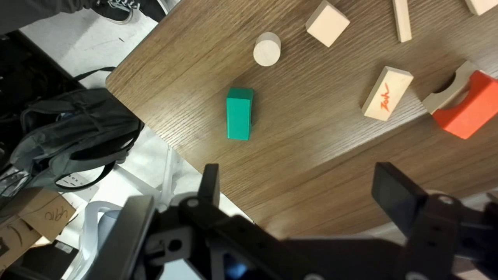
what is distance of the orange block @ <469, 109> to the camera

Approximately 28.2 cm

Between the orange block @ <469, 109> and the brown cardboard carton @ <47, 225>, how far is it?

Approximately 147.9 cm

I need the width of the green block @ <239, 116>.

Approximately 3.1 cm

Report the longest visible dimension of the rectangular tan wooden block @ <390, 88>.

Approximately 6.2 cm

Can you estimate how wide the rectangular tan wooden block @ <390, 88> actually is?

Approximately 3.5 cm

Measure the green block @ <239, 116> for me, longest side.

Approximately 6.6 cm

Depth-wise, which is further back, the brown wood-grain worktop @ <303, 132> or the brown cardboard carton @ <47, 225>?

The brown cardboard carton

